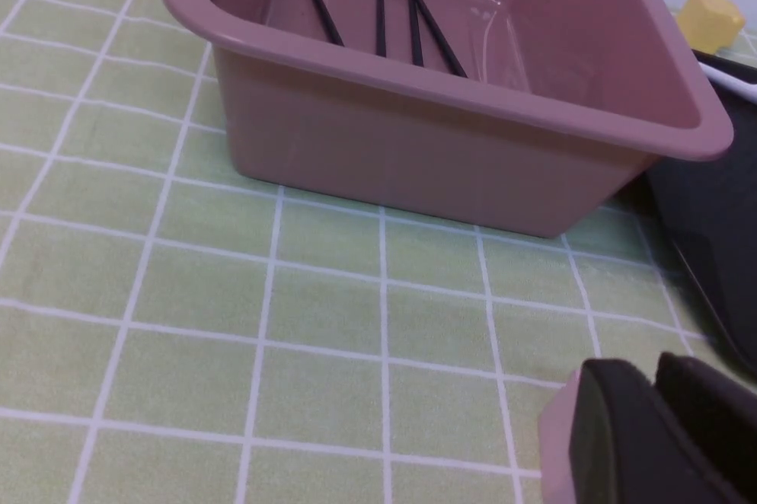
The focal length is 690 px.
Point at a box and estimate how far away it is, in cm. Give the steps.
Location: (457, 146)
Opposite edges: (221, 96), (716, 96)
Apparent size = 716 − 221 = 495 px
Actual size ≈ 20.8 cm
Depth = focal length × actual size / apparent size = 690 × 20.8 / 495 = 29.0 cm
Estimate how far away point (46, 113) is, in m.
0.306
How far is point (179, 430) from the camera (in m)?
0.224
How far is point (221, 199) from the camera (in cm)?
29.9
